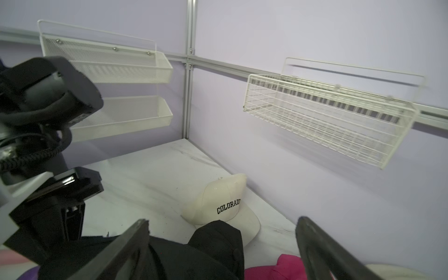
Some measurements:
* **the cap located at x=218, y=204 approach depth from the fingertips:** 26.4 centimetres
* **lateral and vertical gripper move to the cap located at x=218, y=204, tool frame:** 1.1 centimetres left / 28.1 centimetres down
